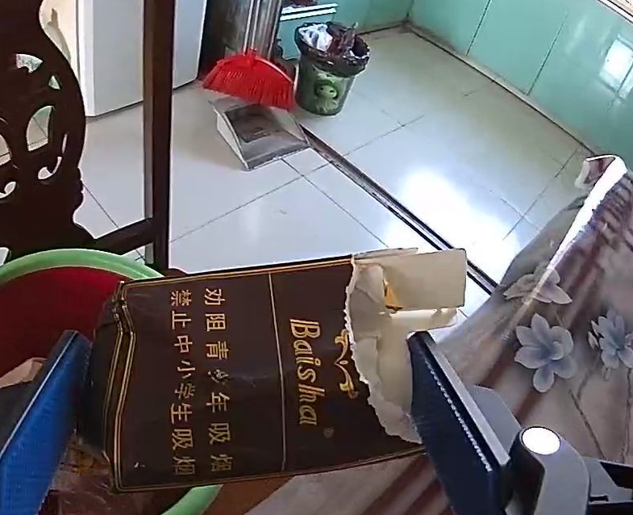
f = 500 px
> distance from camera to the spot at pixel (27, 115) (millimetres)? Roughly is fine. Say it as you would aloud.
Four hundred fifteen millimetres
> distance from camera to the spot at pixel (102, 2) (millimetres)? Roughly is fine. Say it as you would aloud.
One thousand one hundred ninety-six millimetres
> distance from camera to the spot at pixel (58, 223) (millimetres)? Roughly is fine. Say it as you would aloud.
Five hundred sixteen millimetres
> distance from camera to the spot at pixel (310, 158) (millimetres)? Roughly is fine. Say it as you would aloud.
One thousand six hundred twenty-six millimetres
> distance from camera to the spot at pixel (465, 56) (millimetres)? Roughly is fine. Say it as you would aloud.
Two thousand five hundred thirteen millimetres
